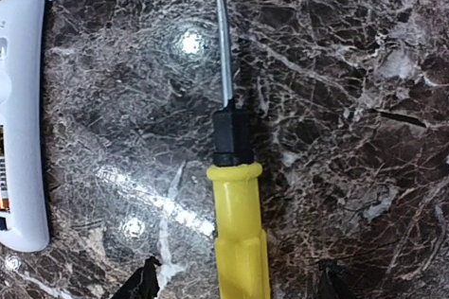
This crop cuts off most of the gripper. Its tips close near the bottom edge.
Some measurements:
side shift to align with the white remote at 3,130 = Left: 4.6 inches.
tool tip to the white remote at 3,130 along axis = 2.2 inches.
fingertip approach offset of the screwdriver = 0.5 inches.
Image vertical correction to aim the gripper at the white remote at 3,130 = Up.
